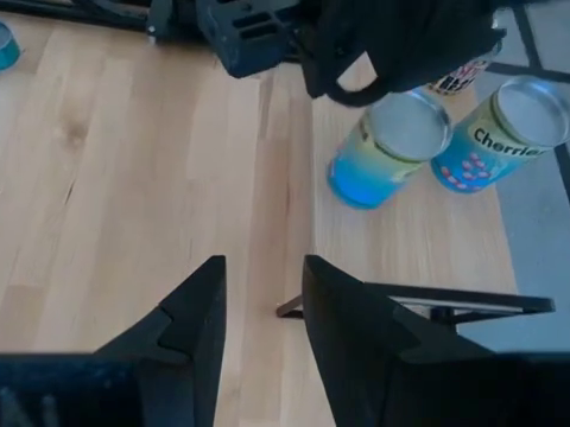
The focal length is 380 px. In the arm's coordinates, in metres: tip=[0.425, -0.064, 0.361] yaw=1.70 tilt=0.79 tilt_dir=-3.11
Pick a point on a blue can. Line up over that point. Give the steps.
Blue can: pixel (387, 150)
Where the gripper would land: (207, 356)
Error right in the image ≈ 0.114 m
Error up in the image ≈ 0.127 m
Image right, in the arm's axes = (cos(yaw), sin(yaw)) = (cos(1.70), sin(1.70)) = (-0.129, 0.992)
Image up, in the arm's axes = (-sin(yaw), cos(yaw)) = (-0.992, -0.129)
Move = error right · image right + error up · image up = 0.114 · (-0.129, 0.992) + 0.127 · (-0.992, -0.129) = (-0.141, 0.097) m
New position = tip + move = (0.425, -0.064) + (-0.141, 0.097) = (0.284, 0.033) m
Length of the move = √((-0.141)² + 0.097²) = 0.171 m
Lined up before moving (within 0.02 m)? 0.171 ≥ 0.02, so no
